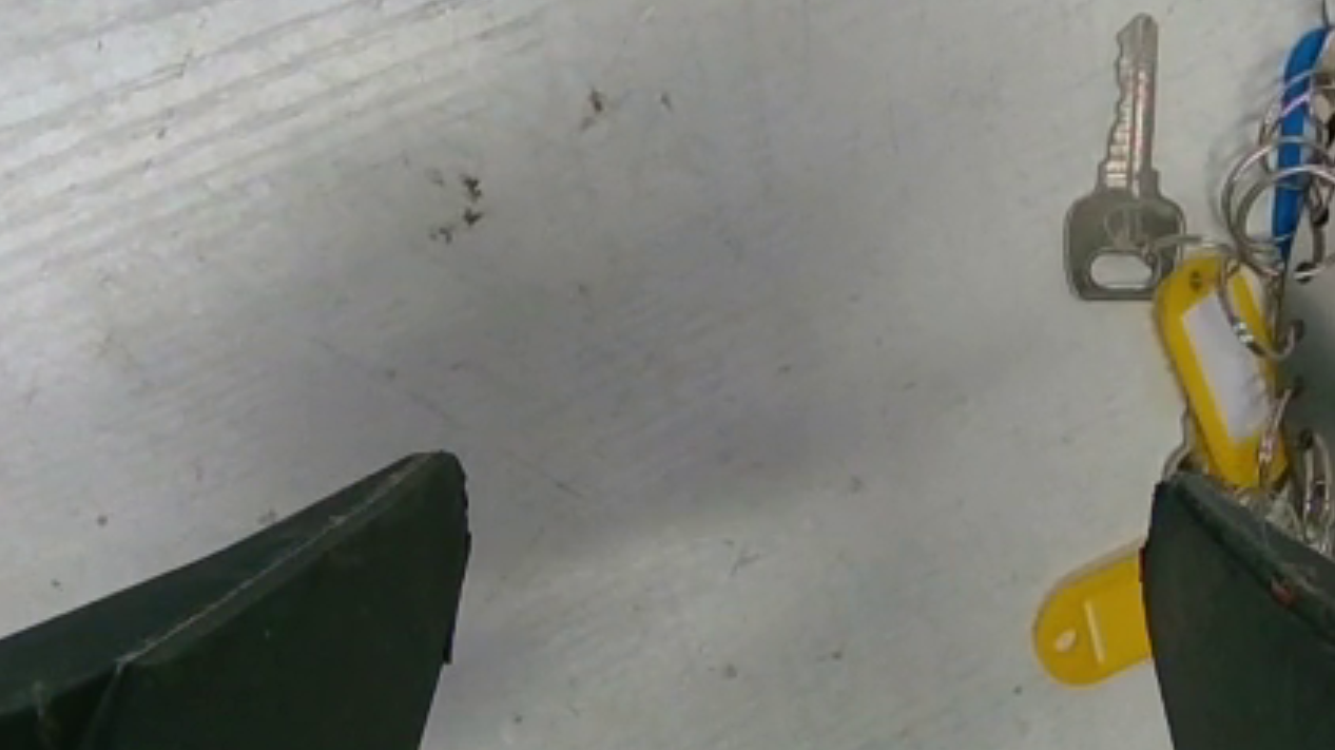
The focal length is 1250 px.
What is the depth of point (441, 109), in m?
0.192
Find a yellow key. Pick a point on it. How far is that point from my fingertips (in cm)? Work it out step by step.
Where the fingertips would meet: at (799, 493), depth ≈ 14.9 cm
Yellow key: at (1089, 634), depth ≈ 24.4 cm
Ahead = object depth - fingertip depth = 24.4 - 14.9 = 9.5 cm
Right of the fingertips ≈ 5.4 cm
Down from the fingertips ≈ 3.9 cm
Total distance = sqrt(ahead^2 + right^2 + down^2) = sqrt(9.5^2 + 5.4^2 + 3.9^2) = 11.6 cm
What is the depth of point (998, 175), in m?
0.225
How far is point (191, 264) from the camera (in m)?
0.183
